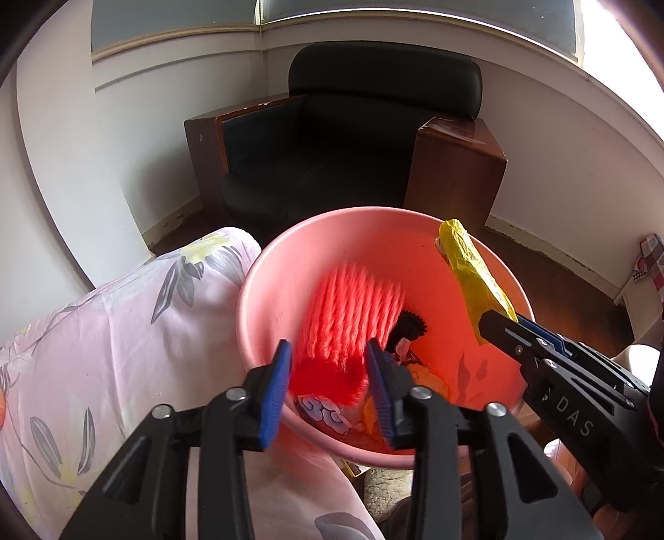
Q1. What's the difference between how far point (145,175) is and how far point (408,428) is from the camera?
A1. Point (145,175) is farther from the camera than point (408,428) by 784 millimetres.

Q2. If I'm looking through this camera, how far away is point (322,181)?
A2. Looking through the camera, point (322,181) is about 638 millimetres away.

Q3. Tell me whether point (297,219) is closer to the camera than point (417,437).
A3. No

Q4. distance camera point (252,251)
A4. The estimated depth of point (252,251) from the camera is 282 millimetres.

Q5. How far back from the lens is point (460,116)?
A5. Point (460,116) lies at roughly 683 millimetres from the camera.

